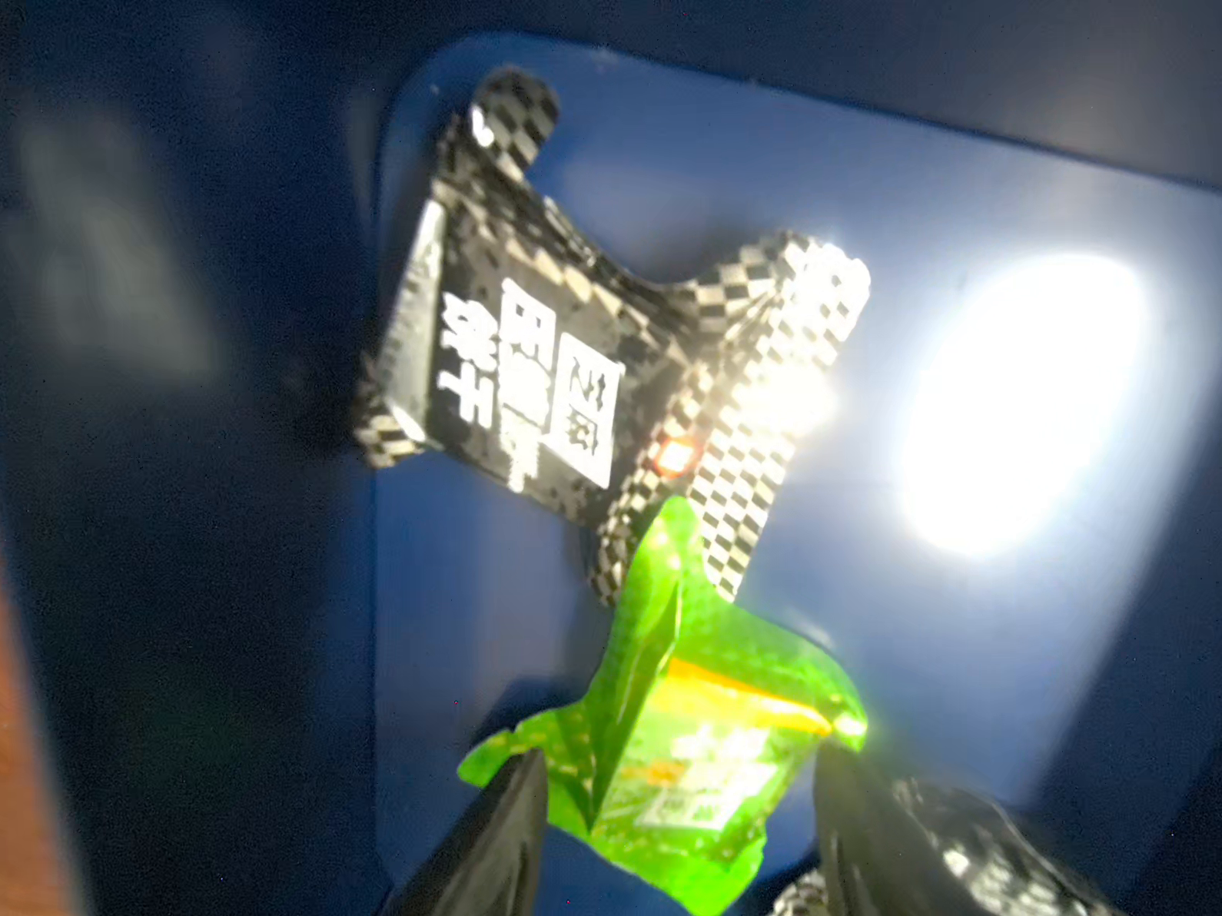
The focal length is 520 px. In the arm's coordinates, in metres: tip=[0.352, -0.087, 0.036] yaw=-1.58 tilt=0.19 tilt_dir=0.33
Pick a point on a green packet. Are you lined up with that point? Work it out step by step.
Green packet: pixel (676, 743)
Spot straight below the gripper: (687, 762)
Gap right in the image ≈ -0.002 m
Gap up in the image ≈ 0.007 m
Image right, in the arm's axes = (cos(yaw), sin(yaw)) = (cos(-1.58), sin(-1.58)) = (-0.009, -1.000)
Image up, in the arm's axes = (-sin(yaw), cos(yaw)) = (1.000, -0.009)
Move = gap right · image right + gap up · image up = -0.002 · (-0.009, -1.000) + 0.007 · (1.000, -0.009) = (0.007, 0.002) m
New position = tip + move = (0.352, -0.087) + (0.007, 0.002) = (0.359, -0.085) m
Distance to move = √(0.007² + 0.002²) = 0.007 m
Lined up (within 0.02 m)? 0.007 < 0.02, so yes
